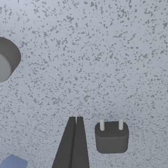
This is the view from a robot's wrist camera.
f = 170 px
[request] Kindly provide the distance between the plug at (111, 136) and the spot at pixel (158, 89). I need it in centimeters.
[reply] 6.4 centimeters
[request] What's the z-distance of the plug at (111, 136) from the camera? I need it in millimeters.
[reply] 165 millimeters
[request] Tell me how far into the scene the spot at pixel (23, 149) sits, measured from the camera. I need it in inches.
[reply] 8.6 inches
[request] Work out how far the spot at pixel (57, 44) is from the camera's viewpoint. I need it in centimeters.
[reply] 13.3 centimeters
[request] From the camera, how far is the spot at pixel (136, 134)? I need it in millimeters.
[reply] 194 millimeters
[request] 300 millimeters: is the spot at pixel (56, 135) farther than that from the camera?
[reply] Nope
